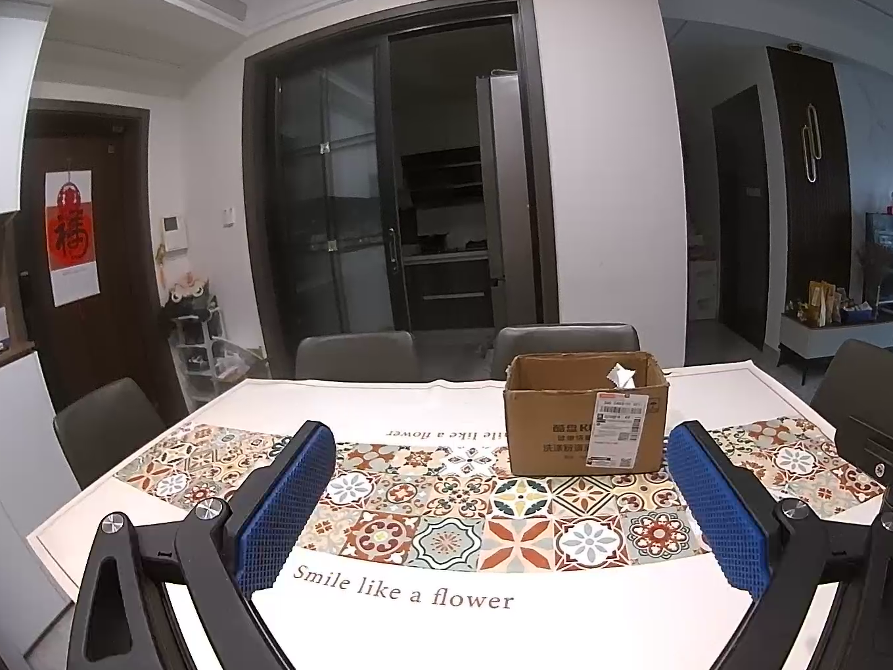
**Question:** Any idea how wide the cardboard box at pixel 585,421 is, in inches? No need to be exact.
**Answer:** 9 in

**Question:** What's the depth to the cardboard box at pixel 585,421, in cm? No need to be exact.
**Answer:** 54 cm

